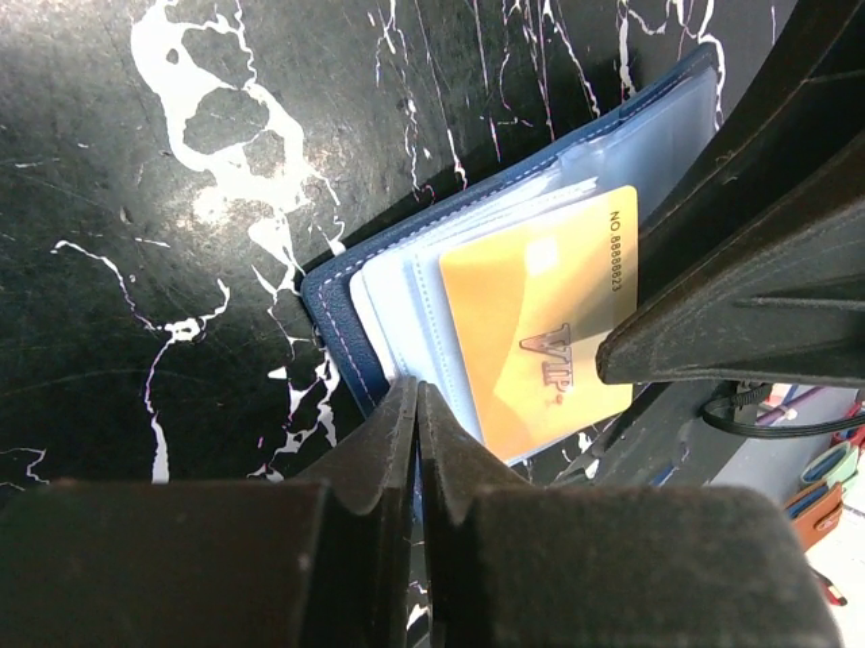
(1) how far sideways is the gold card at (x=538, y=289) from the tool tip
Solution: Right by 33mm
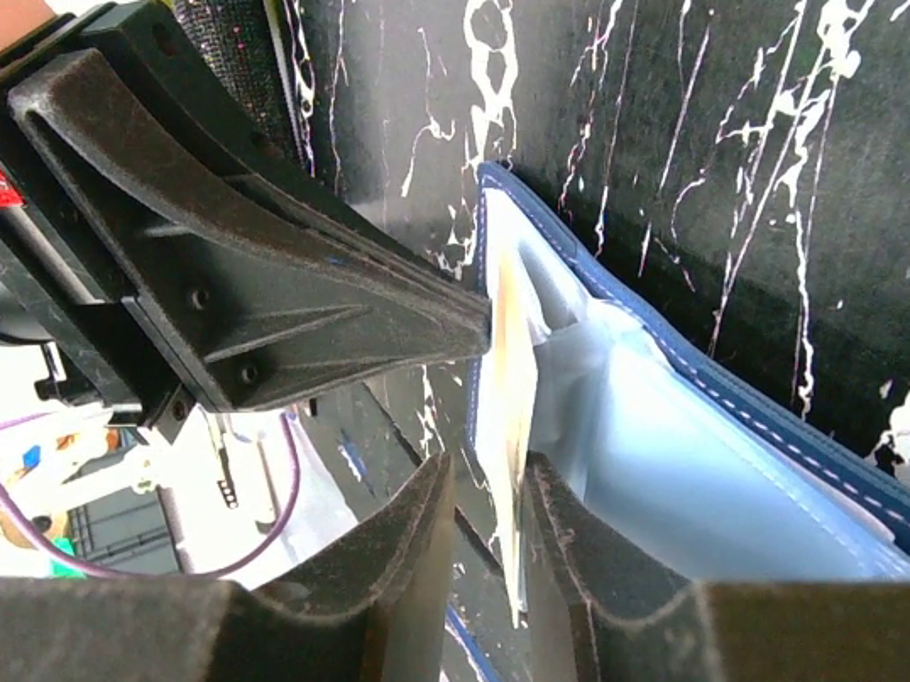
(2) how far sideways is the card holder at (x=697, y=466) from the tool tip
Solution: Right by 42mm
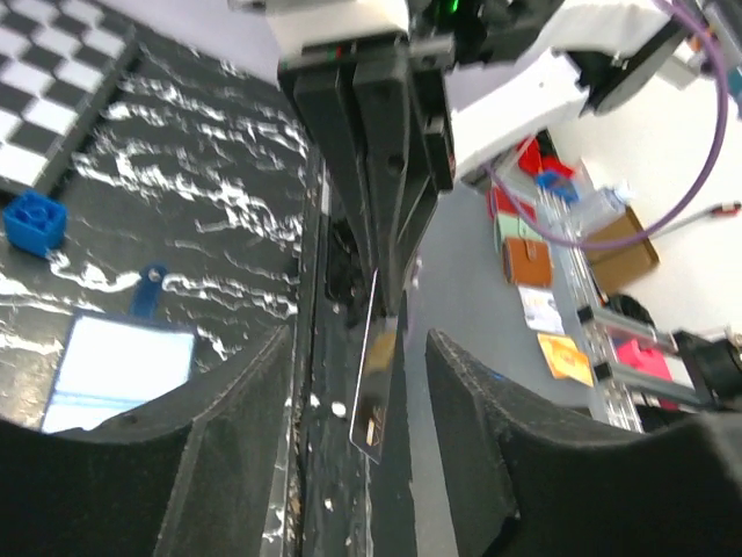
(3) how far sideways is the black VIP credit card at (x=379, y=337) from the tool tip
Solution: Right by 10mm
